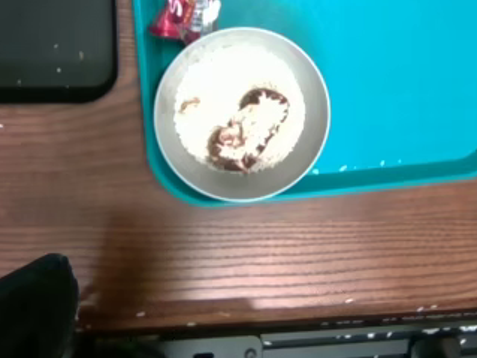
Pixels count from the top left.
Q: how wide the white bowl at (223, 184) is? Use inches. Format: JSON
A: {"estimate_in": 4.9}
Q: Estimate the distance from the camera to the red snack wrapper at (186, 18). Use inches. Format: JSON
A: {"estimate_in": 12.9}
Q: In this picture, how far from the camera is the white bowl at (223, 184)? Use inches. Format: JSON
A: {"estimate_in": 13.6}
